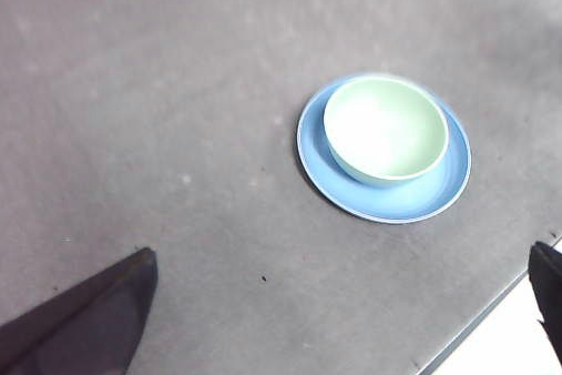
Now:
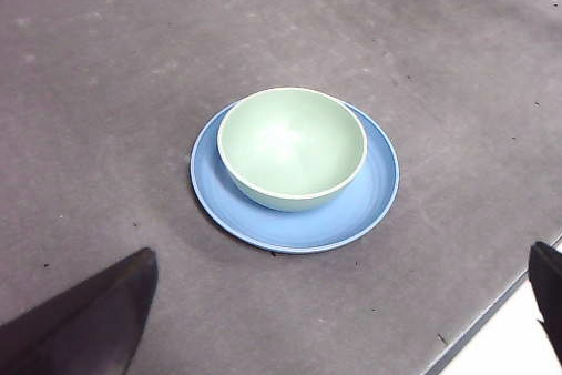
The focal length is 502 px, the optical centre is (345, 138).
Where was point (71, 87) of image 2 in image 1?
[73, 100]
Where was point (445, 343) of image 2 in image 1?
[418, 367]
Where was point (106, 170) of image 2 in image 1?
[109, 190]
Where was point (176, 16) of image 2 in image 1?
[175, 20]
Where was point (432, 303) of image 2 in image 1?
[409, 328]
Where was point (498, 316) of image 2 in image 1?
[468, 342]
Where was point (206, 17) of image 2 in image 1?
[205, 21]
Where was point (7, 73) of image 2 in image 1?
[10, 85]
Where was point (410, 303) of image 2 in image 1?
[388, 328]
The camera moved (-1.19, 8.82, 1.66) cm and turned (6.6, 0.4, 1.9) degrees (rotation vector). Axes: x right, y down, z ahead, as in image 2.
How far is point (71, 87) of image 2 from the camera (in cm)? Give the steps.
Same point in image 1: (73, 100)
Lens distortion: small
Corrected for the turn = (73, 100) rotated by (-6.6, -0.4, -1.9) degrees = (69, 167)
Disparity in y = 167 - 87 = 80 px
Pixels from centre = 167 - 138 = 29 px
Depth = (focal length × move down - pixels from centre × move ahead) / disparity = (502 × 8.82 - 29 × 1.66) / 80 = (4427.64 - 48.14) / 80 = 4379.5 / 80 = 54.7 cm
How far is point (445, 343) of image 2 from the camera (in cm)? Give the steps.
Same point in image 1: (418, 367)
Lens distortion: small
Corrected for the turn = (418, 367) rotated by (-6.6, -0.4, -1.9) degrees = (428, 438)
Disparity in y = 438 - 343 = 95 px
Pixels from centre = 438 - 138 = 300 px
Depth = (focal length × move down - pixels from centre × move ahead) / disparity = (502 × 8.82 - 300 × 1.66) / 95 = (4427.64 - 498) / 95 = 3929.64 / 95 = 41.4 cm
